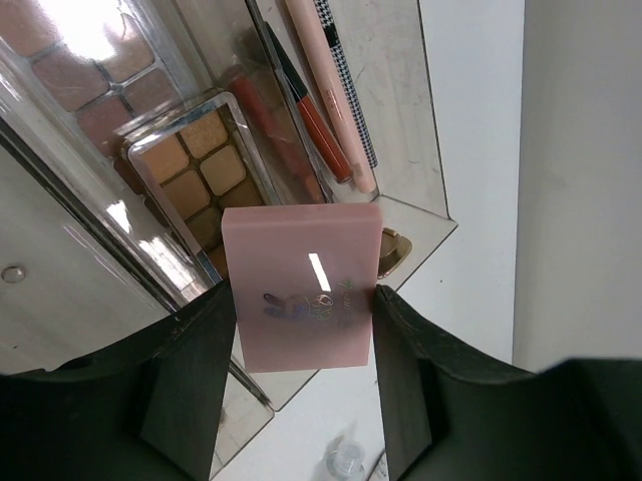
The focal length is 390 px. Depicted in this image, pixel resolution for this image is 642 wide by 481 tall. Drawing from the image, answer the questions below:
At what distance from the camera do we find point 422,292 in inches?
15.58

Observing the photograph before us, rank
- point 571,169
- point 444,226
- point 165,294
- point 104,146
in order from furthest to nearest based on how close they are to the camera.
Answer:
point 571,169
point 444,226
point 165,294
point 104,146

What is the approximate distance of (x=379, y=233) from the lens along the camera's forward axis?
0.433 feet

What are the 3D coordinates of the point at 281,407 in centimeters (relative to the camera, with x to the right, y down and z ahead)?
(-1.8, 8.2, 20.0)

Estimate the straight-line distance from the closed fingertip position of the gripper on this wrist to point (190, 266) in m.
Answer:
0.085

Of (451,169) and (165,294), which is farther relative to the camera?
(451,169)

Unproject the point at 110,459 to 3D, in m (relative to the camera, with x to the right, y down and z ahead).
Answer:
(-0.034, 0.036, 0.065)

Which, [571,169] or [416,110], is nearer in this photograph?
[416,110]

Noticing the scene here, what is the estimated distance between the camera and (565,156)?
0.407m

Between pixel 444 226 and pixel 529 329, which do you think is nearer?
pixel 444 226

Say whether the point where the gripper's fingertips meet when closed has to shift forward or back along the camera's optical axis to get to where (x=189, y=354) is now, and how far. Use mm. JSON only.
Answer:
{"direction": "back", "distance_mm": 55}

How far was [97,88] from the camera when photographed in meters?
0.150

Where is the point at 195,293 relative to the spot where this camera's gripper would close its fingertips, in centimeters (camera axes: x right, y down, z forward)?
(-6.2, 0.9, 6.7)

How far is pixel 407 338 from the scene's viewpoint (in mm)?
91

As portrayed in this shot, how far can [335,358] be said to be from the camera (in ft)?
0.530

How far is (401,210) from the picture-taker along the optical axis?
27.1 cm

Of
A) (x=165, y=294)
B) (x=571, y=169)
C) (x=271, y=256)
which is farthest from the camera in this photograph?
(x=571, y=169)

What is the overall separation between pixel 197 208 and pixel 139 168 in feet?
0.105

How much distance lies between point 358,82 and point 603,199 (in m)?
0.336

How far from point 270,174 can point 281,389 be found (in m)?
0.114

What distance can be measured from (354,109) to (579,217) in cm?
35.5

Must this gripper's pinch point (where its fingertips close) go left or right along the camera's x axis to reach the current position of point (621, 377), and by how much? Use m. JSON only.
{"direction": "right", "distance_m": 0.031}

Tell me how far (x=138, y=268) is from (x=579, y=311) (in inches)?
23.08

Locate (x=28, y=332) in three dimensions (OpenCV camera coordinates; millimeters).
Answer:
(-126, 38, 170)

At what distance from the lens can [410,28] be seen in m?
0.177

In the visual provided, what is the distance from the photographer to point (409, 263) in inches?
9.59

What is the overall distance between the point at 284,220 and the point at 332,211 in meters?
0.016
